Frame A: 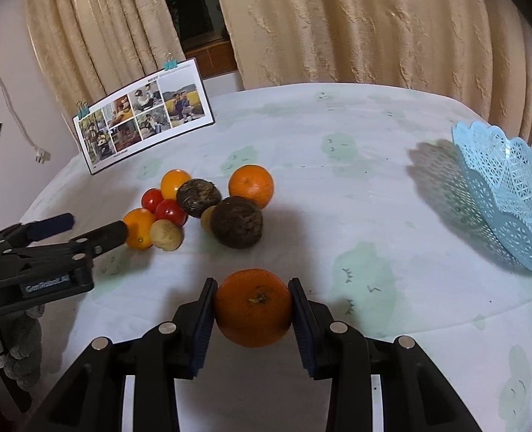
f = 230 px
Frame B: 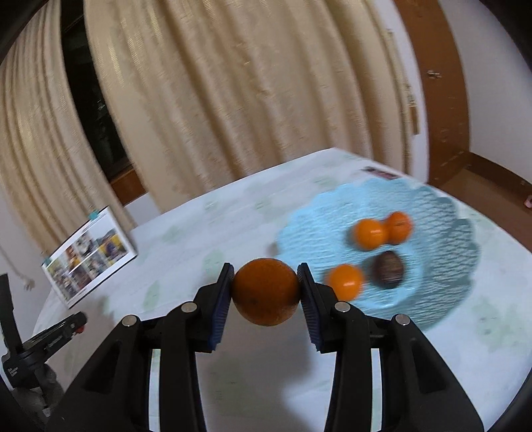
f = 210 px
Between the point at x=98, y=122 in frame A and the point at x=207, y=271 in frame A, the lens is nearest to the point at x=207, y=271 in frame A.
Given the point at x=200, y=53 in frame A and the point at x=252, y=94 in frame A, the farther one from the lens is the point at x=200, y=53 in frame A.
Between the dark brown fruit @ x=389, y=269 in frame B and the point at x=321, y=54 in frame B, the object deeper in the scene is the point at x=321, y=54 in frame B.
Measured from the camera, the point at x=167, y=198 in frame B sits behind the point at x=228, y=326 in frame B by 19 inches.
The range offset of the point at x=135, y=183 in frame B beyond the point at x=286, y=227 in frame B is 19 inches.
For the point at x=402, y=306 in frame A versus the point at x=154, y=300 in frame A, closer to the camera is the point at x=402, y=306 in frame A.
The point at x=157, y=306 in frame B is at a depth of 10 inches.
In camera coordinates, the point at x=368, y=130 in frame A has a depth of 11 inches.
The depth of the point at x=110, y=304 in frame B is 12 inches.
